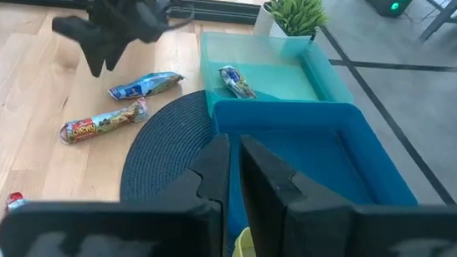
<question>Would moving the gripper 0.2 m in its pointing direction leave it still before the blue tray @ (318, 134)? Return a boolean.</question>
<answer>true</answer>
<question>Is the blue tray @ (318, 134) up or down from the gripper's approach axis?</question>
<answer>down</answer>
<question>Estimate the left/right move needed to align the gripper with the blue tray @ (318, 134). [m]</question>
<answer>0.198 to the right</answer>
